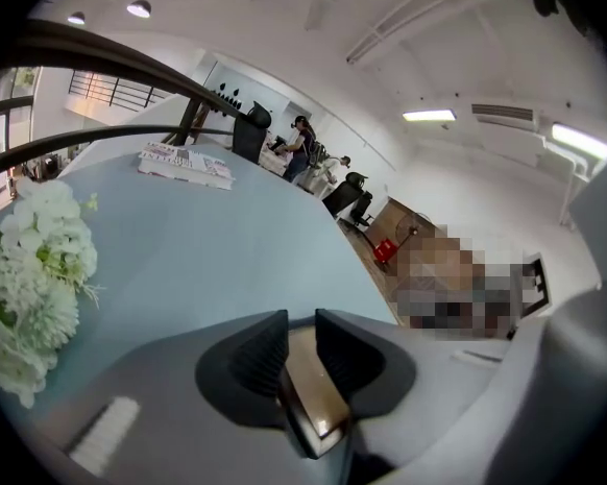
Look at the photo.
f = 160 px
Depth-wise, which is further back, the spot at (375, 318) or the spot at (202, 285)? The spot at (375, 318)
When you look at this photo, can you tell me which of the two, the spot at (222, 149) or the spot at (389, 221), is positioned farther away from the camera that took it? The spot at (389, 221)
what is distance of the spot at (399, 214) to the camera
[cm] 344.9 centimetres
